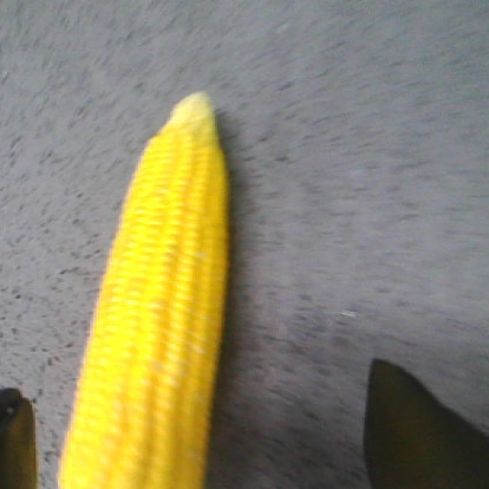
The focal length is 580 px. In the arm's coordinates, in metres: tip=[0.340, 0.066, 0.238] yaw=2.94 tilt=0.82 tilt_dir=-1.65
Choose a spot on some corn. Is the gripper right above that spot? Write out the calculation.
Corn: at (134, 457)
Where the gripper would land: (248, 485)
Gap right in the image: about -0.032 m
Gap up in the image: about 0.005 m
Image right, in the arm's axes = (cos(yaw), sin(yaw)) = (cos(2.94), sin(2.94)) = (-0.980, 0.200)
Image up, in the arm's axes = (-sin(yaw), cos(yaw)) = (-0.200, -0.980)
Move = gap right * image right + gap up * image up = -0.032 * (-0.980, 0.200) + 0.005 * (-0.200, -0.980) = (0.030, -0.011) m
Target = tip + move = (0.340, 0.066) + (0.030, -0.011) = (0.370, 0.055) m
Length of the move = sqrt(0.030^2 + (-0.011)^2) = 0.032 m
Lined up (within 0.02 m)? 0.032 >= 0.02, so no
